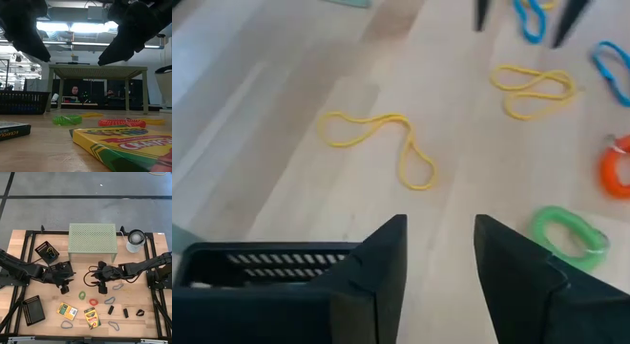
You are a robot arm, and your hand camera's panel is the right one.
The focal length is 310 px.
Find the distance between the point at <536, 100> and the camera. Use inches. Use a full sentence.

The point at <536, 100> sits 11.3 inches from the camera.

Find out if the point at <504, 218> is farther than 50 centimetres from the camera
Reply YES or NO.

NO

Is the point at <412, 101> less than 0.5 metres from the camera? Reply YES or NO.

YES

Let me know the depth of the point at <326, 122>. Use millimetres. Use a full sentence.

The point at <326, 122> is at a depth of 289 millimetres.

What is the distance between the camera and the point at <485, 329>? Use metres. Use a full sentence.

The point at <485, 329> lies at roughly 0.201 metres from the camera.

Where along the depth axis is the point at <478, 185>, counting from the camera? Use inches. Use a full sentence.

The distance from the camera to the point at <478, 185> is 9.8 inches.

